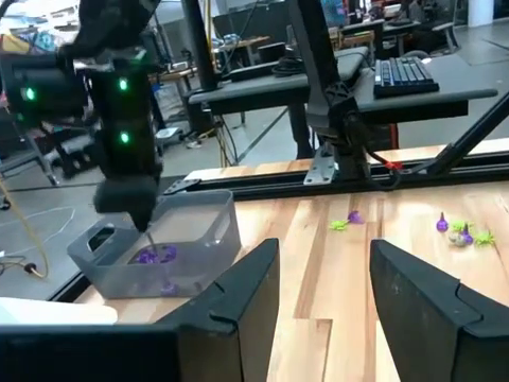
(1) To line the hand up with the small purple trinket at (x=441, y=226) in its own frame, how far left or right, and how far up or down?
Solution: 18.3 cm to the right, 13.9 cm down
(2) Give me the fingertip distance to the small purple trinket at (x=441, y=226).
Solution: 39.0 cm
